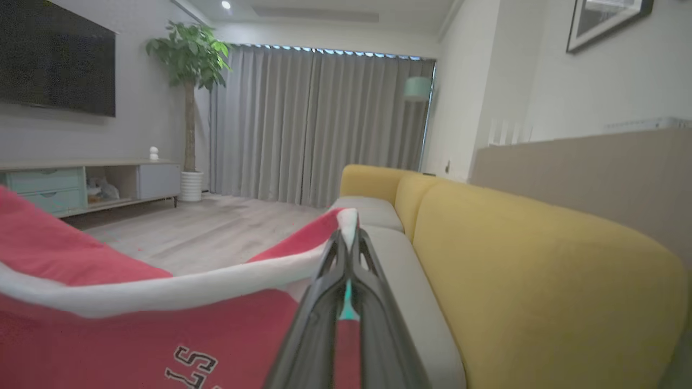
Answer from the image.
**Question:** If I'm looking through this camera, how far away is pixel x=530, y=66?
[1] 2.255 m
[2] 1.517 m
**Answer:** 2

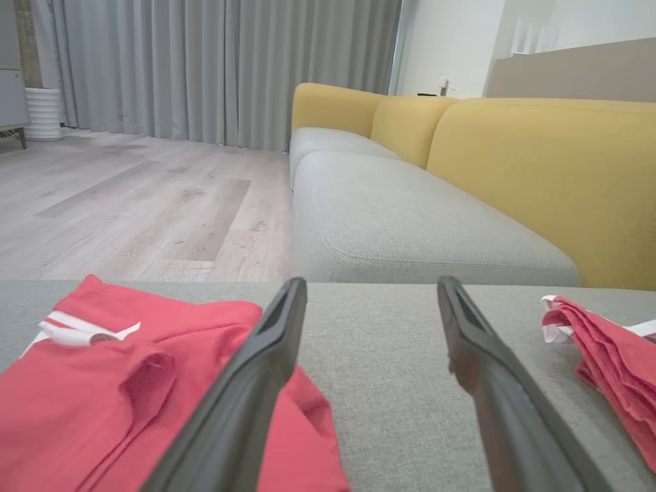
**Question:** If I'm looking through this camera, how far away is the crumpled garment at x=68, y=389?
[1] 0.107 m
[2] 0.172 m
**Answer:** 2

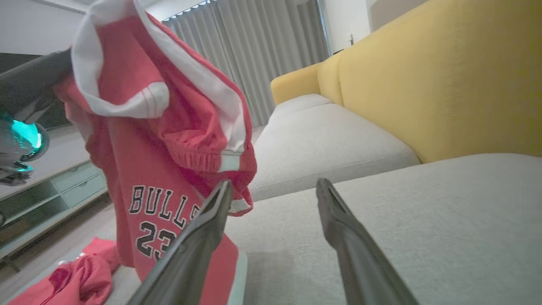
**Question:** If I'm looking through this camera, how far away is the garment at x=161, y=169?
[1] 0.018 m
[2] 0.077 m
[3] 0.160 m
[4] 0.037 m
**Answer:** 3

